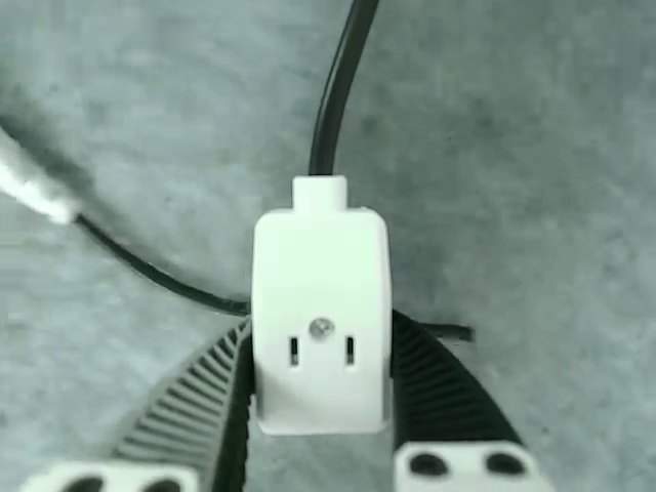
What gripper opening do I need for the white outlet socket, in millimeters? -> about 31mm
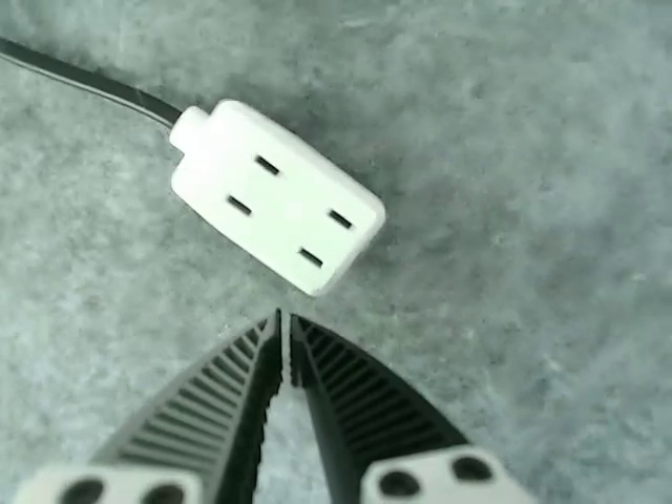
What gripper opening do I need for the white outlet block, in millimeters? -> about 29mm
